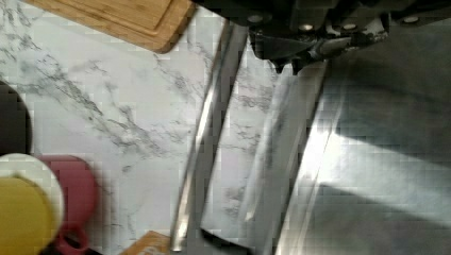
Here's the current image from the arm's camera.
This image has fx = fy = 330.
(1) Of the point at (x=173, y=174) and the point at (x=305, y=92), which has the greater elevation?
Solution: the point at (x=305, y=92)
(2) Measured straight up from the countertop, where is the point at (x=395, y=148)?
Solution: 21.4 cm
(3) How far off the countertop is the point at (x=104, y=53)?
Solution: 0.0 cm
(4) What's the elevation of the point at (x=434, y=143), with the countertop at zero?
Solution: 21.5 cm
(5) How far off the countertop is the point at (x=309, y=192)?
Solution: 21.2 cm
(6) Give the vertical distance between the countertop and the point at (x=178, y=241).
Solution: 22.0 cm
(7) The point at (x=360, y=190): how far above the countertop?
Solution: 21.3 cm
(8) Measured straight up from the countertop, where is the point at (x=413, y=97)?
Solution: 21.5 cm
